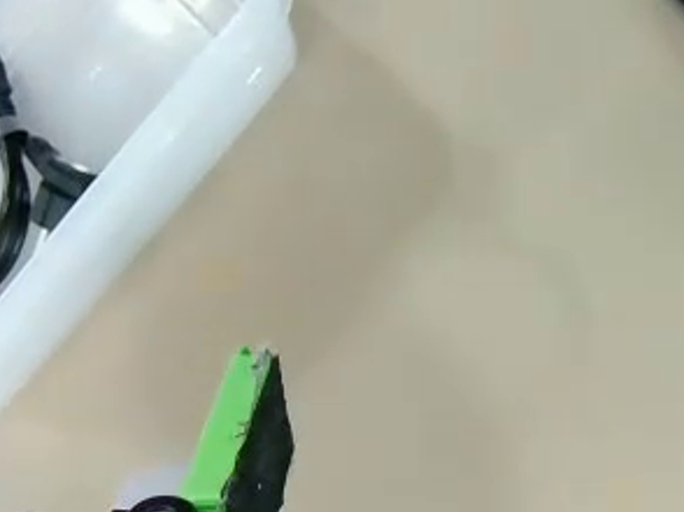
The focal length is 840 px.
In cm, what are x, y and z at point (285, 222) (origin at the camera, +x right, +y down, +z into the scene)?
(-3.0, -1.7, 44.6)

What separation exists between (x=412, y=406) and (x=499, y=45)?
193mm

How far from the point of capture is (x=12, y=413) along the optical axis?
0.471m

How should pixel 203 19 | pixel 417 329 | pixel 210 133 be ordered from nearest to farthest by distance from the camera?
pixel 210 133
pixel 417 329
pixel 203 19

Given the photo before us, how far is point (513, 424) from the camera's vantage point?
41.3cm

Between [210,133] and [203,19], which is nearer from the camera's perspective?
[210,133]

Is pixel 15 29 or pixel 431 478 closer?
pixel 431 478

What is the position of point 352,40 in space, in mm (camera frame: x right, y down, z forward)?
(4, -116, 447)

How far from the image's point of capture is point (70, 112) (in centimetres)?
47.1

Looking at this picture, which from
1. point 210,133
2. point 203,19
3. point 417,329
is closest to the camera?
point 210,133

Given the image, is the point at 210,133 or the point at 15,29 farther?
the point at 15,29

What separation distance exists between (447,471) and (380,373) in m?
0.060

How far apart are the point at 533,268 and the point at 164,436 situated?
0.714 ft

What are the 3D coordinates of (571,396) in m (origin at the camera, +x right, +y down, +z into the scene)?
(0.112, 0.072, 0.408)

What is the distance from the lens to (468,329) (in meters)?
0.421

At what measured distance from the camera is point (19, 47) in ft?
1.576

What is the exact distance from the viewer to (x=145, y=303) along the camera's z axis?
0.458 meters

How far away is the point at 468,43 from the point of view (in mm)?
434

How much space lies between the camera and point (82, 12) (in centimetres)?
47.4

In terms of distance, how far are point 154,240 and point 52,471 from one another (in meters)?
0.148

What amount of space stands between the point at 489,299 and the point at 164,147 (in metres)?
0.178

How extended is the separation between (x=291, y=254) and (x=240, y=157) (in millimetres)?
60

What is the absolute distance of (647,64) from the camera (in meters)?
0.412
